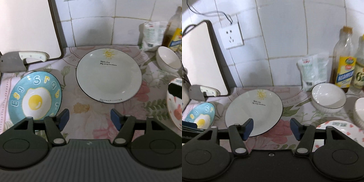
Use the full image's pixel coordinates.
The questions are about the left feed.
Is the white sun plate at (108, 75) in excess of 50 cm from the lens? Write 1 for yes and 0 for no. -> 0
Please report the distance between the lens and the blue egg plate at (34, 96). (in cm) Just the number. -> 29.7
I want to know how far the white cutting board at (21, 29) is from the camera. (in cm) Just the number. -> 23.6
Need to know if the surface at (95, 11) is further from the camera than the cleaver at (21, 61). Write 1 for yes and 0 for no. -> 0
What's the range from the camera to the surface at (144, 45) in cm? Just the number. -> 35.3
